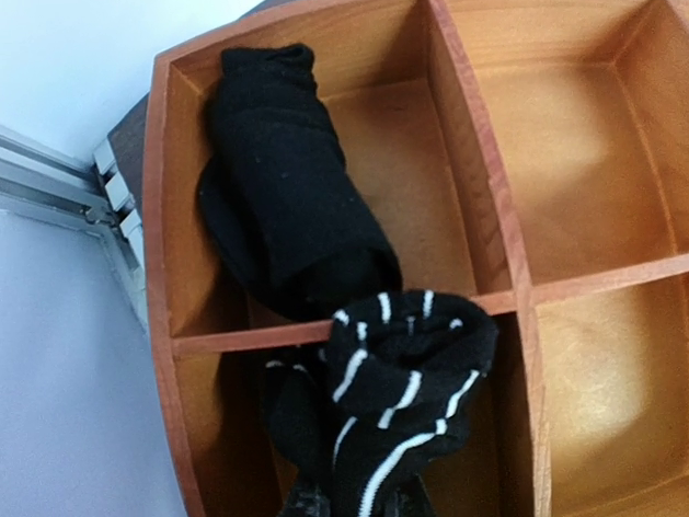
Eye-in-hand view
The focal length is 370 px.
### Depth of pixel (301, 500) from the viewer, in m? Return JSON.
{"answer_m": 0.063}

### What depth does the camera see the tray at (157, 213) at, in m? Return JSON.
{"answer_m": 0.089}

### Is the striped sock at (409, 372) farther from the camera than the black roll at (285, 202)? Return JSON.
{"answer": false}

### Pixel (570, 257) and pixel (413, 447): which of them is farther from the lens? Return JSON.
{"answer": "pixel (570, 257)"}

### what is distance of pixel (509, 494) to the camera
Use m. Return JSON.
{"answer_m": 0.085}

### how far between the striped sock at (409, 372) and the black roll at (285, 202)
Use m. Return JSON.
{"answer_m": 0.048}

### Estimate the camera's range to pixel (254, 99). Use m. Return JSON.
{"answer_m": 0.096}

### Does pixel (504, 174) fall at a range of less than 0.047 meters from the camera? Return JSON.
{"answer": false}

